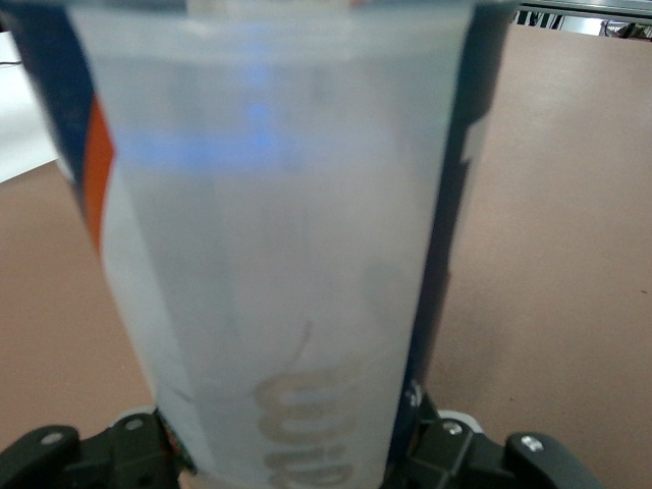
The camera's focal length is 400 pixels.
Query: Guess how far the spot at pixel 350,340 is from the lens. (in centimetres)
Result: About 7.2 centimetres.
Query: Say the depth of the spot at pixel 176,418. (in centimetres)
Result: About 9.4 centimetres.
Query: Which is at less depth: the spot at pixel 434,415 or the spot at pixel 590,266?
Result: The spot at pixel 434,415.
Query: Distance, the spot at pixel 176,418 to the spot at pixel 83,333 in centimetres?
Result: About 20.6 centimetres.
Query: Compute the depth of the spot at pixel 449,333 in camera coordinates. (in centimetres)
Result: About 26.2 centimetres.
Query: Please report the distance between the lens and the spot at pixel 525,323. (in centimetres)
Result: About 27.0 centimetres.
